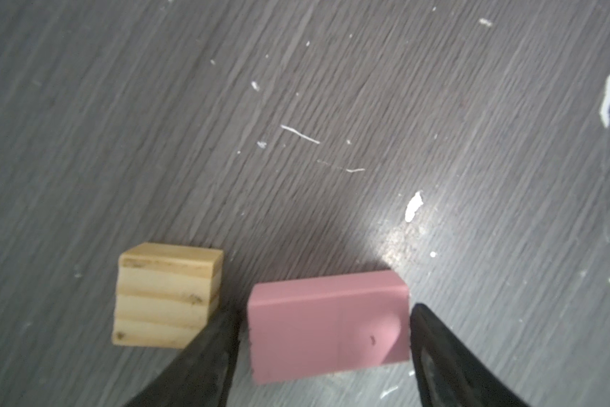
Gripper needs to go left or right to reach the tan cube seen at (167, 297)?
left
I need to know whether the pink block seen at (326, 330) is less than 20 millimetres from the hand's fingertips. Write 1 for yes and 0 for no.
1
